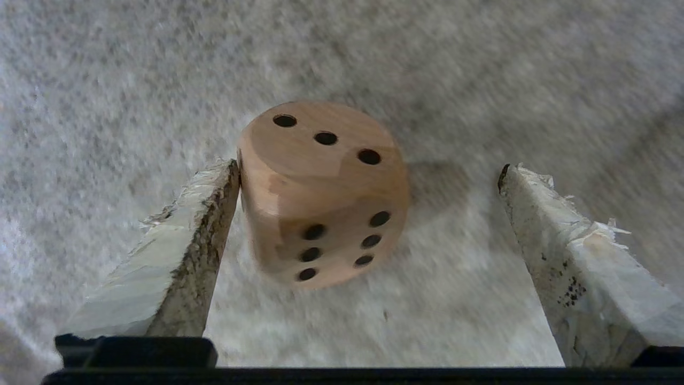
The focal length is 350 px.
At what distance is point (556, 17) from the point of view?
117mm

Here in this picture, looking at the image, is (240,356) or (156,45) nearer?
(156,45)

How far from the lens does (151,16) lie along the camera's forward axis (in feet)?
0.508

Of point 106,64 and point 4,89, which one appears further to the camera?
point 4,89

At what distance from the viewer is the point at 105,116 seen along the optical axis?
0.181m

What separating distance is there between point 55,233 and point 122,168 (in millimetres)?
84

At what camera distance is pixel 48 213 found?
0.714 ft

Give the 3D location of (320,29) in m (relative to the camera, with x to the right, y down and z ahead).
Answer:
(-0.010, -0.067, 0.139)

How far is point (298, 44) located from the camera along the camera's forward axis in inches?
5.62

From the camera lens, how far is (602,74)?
120 millimetres

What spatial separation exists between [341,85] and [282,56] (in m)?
0.029

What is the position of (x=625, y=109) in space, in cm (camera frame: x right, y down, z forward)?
(10.0, -3.0, 12.1)

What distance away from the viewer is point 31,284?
9.80 inches

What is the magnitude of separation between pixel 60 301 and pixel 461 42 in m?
0.308

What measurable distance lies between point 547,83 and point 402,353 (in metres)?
0.146

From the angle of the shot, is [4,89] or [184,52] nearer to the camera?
[184,52]

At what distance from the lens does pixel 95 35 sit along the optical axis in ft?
0.543
